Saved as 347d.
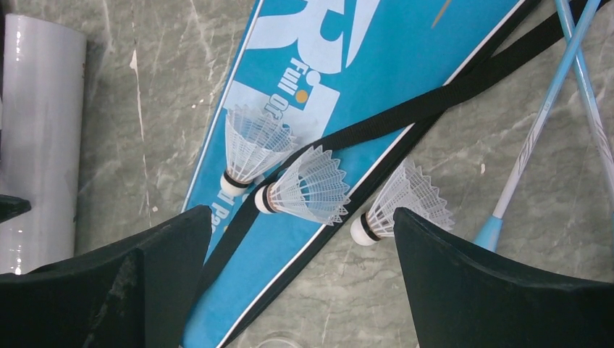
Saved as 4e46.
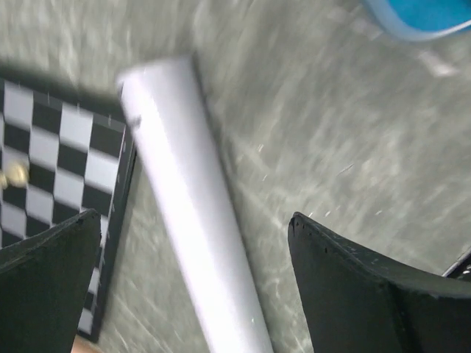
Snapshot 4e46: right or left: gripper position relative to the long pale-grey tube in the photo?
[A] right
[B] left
[A] right
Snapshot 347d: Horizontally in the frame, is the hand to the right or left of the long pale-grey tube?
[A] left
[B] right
[B] right
